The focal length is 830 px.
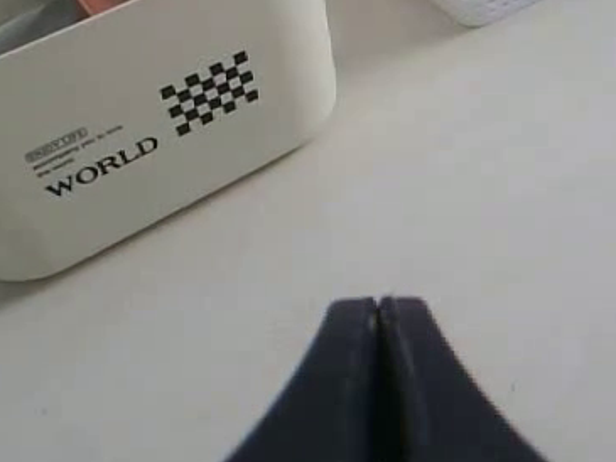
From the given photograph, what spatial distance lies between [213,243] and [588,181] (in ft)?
0.676

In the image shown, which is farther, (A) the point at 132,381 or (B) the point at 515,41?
(B) the point at 515,41

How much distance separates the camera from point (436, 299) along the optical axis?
16.23 inches

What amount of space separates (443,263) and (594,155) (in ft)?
0.357

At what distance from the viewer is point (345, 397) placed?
9.0 cm

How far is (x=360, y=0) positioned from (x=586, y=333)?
299mm

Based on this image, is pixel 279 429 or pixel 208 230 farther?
pixel 208 230

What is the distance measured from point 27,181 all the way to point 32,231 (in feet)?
0.118

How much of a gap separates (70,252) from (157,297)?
0.055m

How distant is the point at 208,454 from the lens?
0.388m

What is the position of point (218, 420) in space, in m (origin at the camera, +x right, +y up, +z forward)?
(-0.040, -0.086, 0.397)

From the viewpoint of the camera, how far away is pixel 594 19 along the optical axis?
517 millimetres

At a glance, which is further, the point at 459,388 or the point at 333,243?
the point at 333,243

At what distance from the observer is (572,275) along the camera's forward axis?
40.4cm

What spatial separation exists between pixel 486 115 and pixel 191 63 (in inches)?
7.09

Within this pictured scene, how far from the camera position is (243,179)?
0.488 metres

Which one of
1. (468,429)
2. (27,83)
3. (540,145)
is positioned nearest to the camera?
(468,429)

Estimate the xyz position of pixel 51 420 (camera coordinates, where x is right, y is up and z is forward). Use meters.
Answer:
(-0.120, -0.088, 0.416)

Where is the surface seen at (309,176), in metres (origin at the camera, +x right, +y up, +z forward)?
(0.001, 0.032, 0.480)

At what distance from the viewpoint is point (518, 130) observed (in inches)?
18.50

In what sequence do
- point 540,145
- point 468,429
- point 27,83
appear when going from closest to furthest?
point 468,429
point 27,83
point 540,145

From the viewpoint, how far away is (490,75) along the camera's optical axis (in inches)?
19.84

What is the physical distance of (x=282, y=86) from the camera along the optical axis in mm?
451
